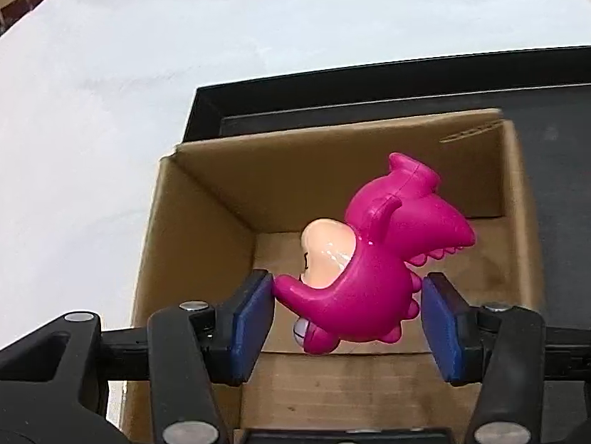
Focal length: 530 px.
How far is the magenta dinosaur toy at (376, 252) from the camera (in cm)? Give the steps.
Actual size ≈ 6.1 cm
Edge pixels: (302, 347), (437, 175)
Apparent size = sqrt((437 - 302)^2 + (347 - 175)^2) = 219 px
Distance = focal length * actual size / apparent size = 530 * 6.1 / 219 = 14.8 cm
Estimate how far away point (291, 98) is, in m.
0.339
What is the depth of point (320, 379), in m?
0.258
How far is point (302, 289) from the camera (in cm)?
12.9
